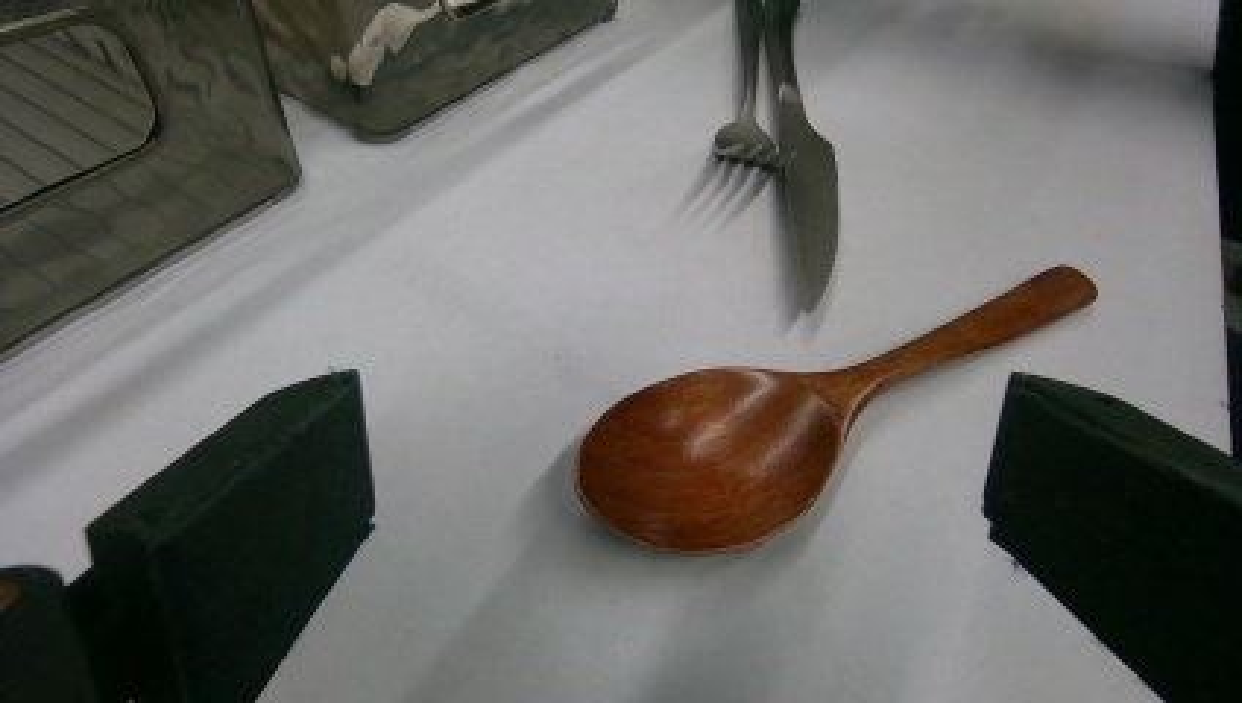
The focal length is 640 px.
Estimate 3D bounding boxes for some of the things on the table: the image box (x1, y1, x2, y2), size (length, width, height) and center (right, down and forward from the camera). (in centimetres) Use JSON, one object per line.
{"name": "brown wooden spoon", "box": [574, 267, 1096, 554], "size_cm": [18.2, 3.8, 1.9], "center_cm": [7.4, 0.9, 16.7]}

